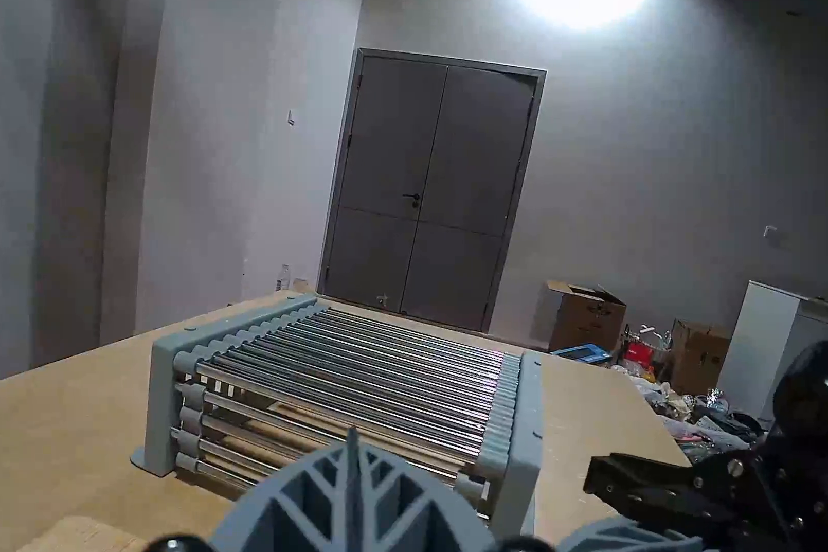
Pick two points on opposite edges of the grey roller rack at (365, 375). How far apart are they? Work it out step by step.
Physical span ≈ 22.9 cm
Opposite edges: (149, 379), (540, 435)
Apparent span = √((540 - 149)² + (435 - 379)²) = 395 px
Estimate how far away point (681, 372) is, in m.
3.174
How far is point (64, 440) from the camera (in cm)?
32.8
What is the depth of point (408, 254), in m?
4.356
